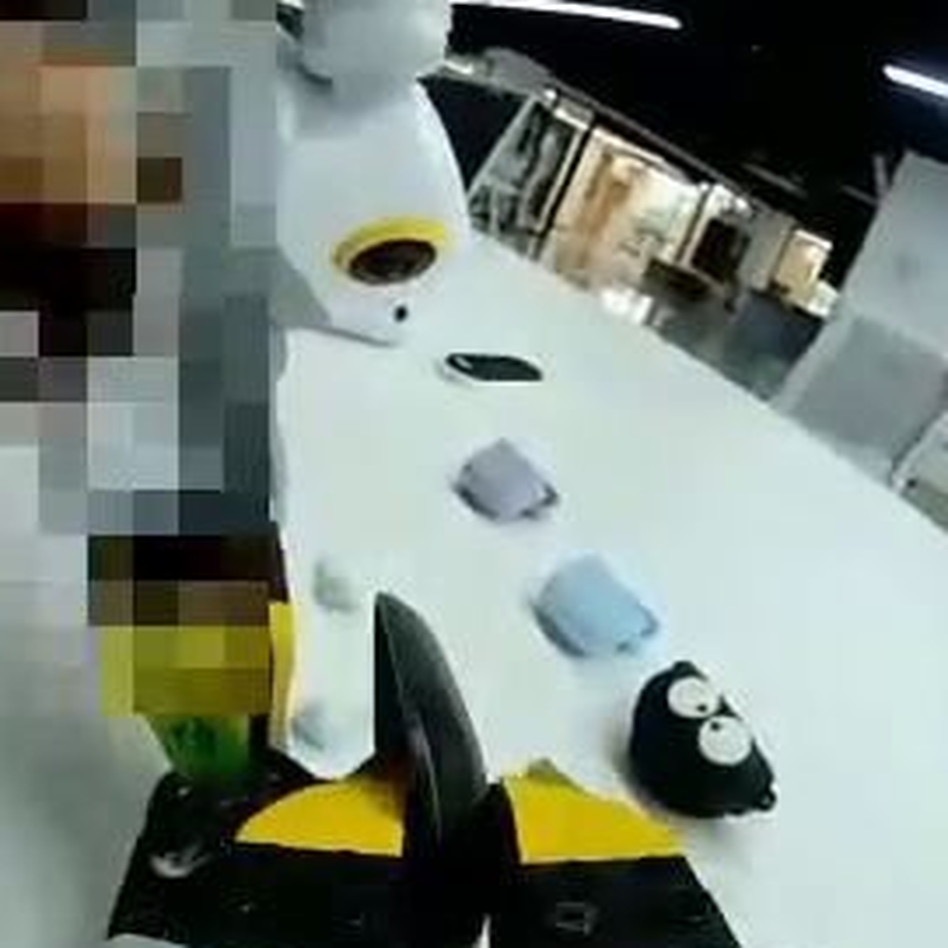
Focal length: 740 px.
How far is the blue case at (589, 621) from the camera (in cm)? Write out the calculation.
Physical span: about 4.3 cm
Opposite edges: (563, 649), (627, 584)
Span in pixels = sqrt((627 - 563)^2 + (649 - 584)^2) = 91 px
Depth = focal length * physical span / span in pixels = 740 * 4.3 / 91 = 35.0 cm
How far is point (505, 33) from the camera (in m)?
4.651
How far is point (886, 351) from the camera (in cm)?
135.3
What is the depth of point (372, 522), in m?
0.372
